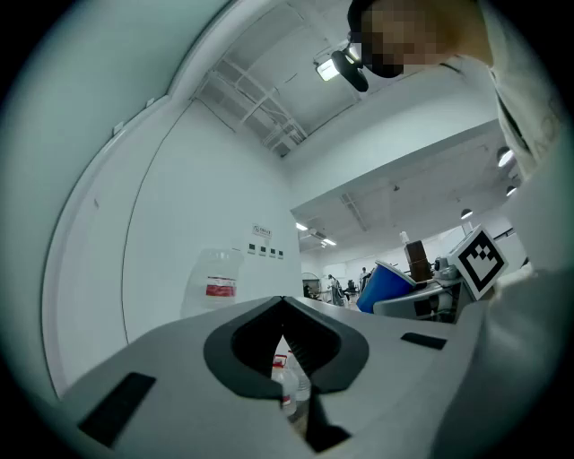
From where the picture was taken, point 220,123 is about 1.4 meters away.
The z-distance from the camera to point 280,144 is 2.3 meters.
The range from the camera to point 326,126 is 2.0 meters.
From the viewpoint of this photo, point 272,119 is 1.8 meters away.
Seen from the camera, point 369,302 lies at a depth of 0.2 meters.
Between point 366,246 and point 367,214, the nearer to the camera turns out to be point 367,214.
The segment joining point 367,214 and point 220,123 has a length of 5.2 meters.
